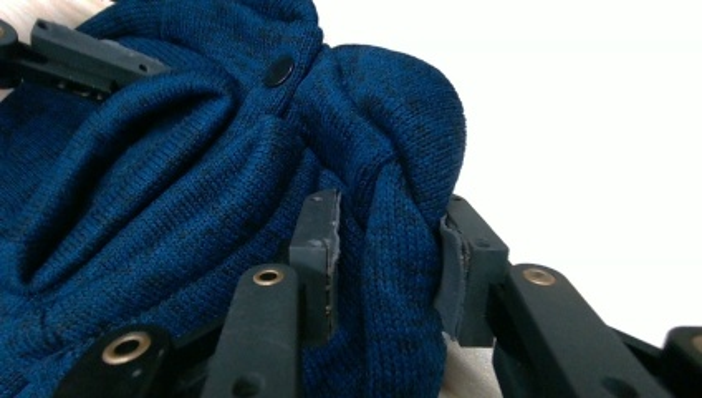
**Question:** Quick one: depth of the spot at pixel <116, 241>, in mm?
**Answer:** roughly 99 mm

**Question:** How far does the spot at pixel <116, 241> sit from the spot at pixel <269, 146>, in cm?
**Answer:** roughly 5.0 cm

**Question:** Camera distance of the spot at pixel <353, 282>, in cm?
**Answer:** roughly 8.8 cm

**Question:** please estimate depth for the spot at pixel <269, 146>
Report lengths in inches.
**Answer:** roughly 3.9 in

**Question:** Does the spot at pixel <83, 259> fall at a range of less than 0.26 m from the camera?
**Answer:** yep

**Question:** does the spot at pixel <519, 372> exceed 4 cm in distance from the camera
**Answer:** yep

